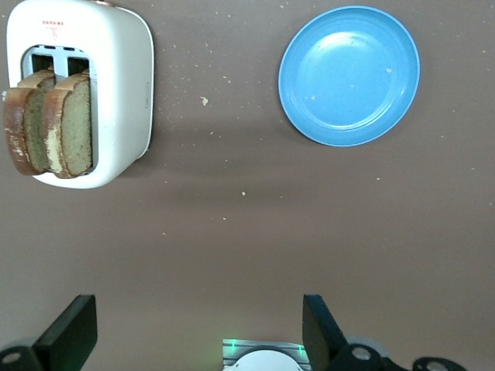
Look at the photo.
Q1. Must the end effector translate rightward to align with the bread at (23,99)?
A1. no

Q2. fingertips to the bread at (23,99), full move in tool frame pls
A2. left: 18.6 cm, up: 11.5 cm and forward: 19.0 cm

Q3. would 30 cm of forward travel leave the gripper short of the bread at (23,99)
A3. no

